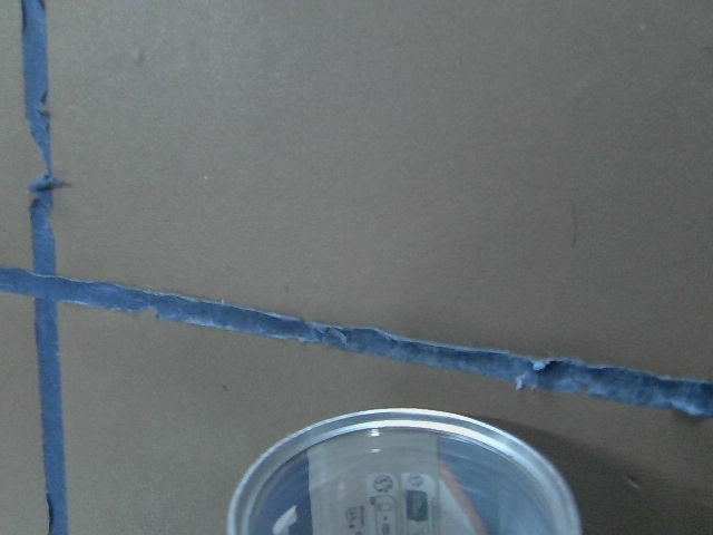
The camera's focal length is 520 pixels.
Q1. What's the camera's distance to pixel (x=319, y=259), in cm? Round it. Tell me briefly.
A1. The distance from the camera to pixel (x=319, y=259) is 16 centimetres.

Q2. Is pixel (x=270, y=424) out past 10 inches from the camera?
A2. nope

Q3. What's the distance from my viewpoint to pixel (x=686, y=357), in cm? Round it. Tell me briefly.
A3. In camera coordinates, pixel (x=686, y=357) has a depth of 14 centimetres.

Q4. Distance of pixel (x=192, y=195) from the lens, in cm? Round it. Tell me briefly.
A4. Seen from the camera, pixel (x=192, y=195) lies at a depth of 17 centimetres.

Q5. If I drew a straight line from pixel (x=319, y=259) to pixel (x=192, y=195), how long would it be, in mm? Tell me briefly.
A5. A straight line from pixel (x=319, y=259) to pixel (x=192, y=195) would be 47 millimetres long.

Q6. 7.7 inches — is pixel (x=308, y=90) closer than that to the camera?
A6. yep

